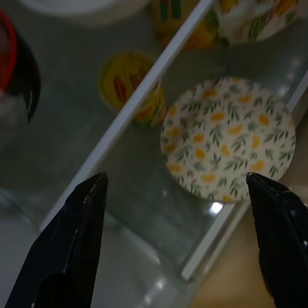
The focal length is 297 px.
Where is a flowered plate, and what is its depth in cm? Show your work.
Location: (229, 140)
Edge pixels: (169, 172), (284, 104)
Span in the image = √((284 − 169)² + (172 − 104)²) = 134 px
Physical span ≈ 12.4 cm
Depth = focal length × physical span ÷ span in the image = 297 × 12.4 ÷ 134 = 27.5 cm
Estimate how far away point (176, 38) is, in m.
0.191
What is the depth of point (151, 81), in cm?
18.5
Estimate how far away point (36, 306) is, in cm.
6.1
